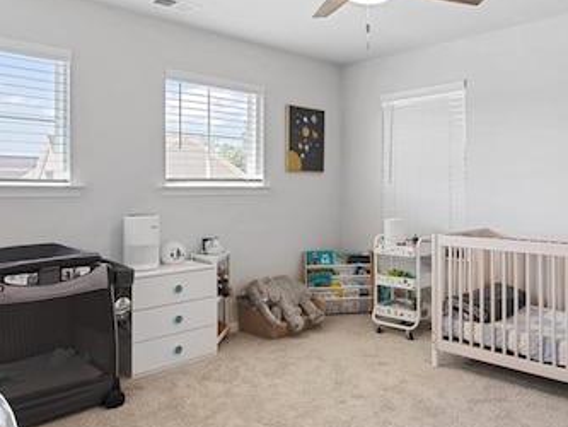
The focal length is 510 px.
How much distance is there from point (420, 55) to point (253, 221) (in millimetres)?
1989

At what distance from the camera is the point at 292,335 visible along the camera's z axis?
3967 mm

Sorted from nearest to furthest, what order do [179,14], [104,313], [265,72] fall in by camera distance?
[104,313] < [179,14] < [265,72]

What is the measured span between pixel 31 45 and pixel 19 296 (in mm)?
1501

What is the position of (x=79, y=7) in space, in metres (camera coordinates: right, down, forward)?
(-1.27, -1.30, 3.37)

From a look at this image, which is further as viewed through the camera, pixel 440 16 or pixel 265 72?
pixel 265 72

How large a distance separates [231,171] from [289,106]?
80 cm

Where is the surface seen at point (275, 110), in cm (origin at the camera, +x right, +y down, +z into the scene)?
(-6, -90, 444)

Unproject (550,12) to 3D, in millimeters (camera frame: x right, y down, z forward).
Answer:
(1795, -1355, 3183)

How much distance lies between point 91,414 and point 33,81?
195 cm

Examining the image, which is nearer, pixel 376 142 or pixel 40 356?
pixel 40 356

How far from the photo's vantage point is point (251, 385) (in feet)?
9.99

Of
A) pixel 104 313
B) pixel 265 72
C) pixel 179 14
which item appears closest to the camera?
pixel 104 313

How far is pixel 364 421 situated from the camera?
8.26 feet

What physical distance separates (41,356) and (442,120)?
3236mm

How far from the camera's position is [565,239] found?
3251 mm

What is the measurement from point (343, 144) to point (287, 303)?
172 cm

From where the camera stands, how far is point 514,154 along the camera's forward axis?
11.8 ft

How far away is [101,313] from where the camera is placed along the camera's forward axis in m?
3.00

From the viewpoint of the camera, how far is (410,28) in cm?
364

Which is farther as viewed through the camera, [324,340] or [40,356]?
[324,340]

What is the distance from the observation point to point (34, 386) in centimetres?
276

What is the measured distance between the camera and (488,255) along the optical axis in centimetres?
325
